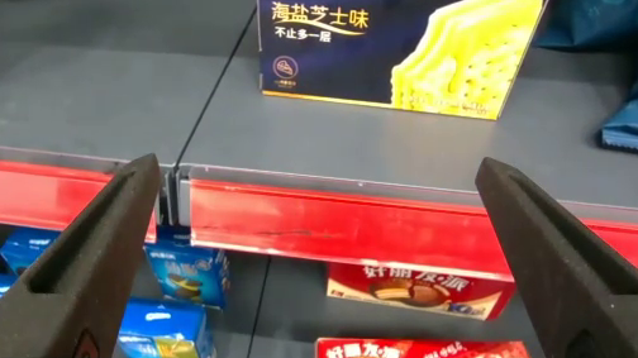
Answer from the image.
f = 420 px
Pixel (527, 149) appears at a camera distance of 26.4 cm.
The difference in camera distance, pixel (206, 53) minus pixel (608, 272), is 26.3 cm.
Measured from the camera, pixel (636, 158) is 26.0 cm away.
